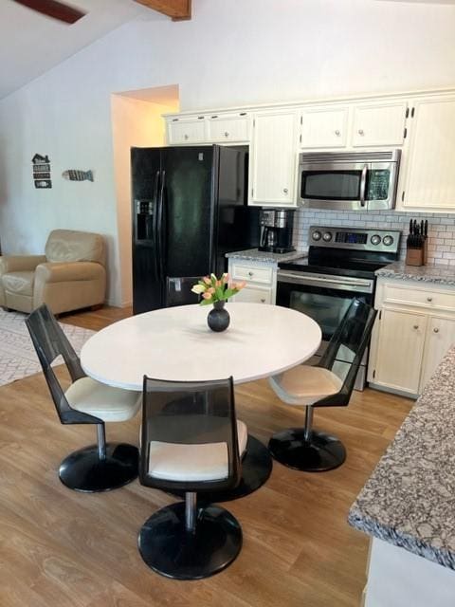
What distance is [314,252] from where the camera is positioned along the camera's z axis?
3.90m

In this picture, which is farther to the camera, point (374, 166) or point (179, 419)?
point (374, 166)

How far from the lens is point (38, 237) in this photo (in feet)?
20.4

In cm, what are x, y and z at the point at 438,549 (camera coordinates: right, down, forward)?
(33, 38, 68)

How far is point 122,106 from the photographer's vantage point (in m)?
5.17

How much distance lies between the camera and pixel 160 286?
4.12m

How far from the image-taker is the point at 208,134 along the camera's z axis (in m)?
4.04

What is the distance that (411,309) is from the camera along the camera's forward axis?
3033 mm

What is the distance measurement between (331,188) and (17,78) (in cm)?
446

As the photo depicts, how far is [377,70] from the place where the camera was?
11.2 ft

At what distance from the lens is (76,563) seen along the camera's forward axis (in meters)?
1.79

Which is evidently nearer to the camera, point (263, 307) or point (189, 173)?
point (263, 307)

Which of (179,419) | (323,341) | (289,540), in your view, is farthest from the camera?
(323,341)

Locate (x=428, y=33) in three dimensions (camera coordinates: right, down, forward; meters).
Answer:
(1.45, -1.95, 3.17)

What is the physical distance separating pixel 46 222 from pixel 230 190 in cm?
332

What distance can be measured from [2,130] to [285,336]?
5.87m

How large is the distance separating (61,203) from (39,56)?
169cm

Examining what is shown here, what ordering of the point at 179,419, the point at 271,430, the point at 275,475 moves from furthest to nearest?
1. the point at 271,430
2. the point at 275,475
3. the point at 179,419

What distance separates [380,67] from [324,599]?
11.6 feet

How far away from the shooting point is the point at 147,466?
1.59 metres

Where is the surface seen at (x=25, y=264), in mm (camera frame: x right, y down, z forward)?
(-2484, -483, 5395)

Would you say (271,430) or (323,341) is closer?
(271,430)

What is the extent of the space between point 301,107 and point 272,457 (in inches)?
103
